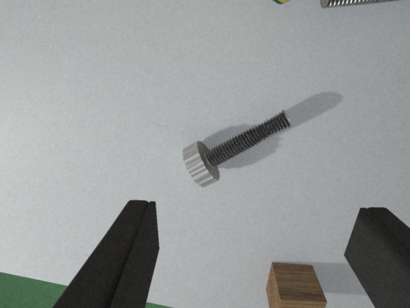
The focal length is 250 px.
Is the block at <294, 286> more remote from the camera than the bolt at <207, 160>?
Yes

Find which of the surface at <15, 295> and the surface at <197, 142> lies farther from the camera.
surface at <15, 295>

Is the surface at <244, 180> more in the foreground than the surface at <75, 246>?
Yes

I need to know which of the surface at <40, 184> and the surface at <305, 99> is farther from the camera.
surface at <40, 184>

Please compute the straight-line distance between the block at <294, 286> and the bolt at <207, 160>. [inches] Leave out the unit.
5.0

